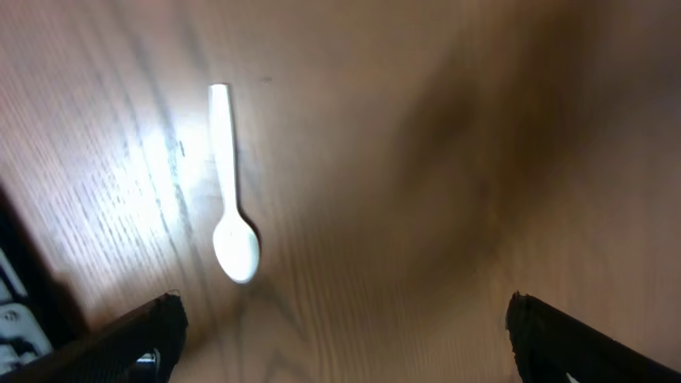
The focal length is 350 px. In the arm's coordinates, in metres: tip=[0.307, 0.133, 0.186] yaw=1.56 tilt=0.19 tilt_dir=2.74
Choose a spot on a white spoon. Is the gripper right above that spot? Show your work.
White spoon: at (235, 238)
Where the gripper would land: (324, 167)
Offset right in the picture ≈ -0.076 m
Offset up in the picture ≈ -0.061 m
Picture right, in the arm's axes = (cos(yaw), sin(yaw)) = (cos(1.56), sin(1.56)) = (0.011, 1.000)
Picture up, in the arm's axes = (-sin(yaw), cos(yaw)) = (-1.000, 0.011)
Move = offset right × picture right + offset up × picture up = -0.076 × (0.011, 1.000) + (-0.061) × (-1.000, 0.011) = (0.060, -0.077) m
New position = tip + move = (0.307, 0.133) + (0.060, -0.077) = (0.367, 0.056) m
Length of the move = √(0.060² + (-0.077)²) = 0.098 m
Lined up (within 0.02 m)? 0.098 ≥ 0.02, so no
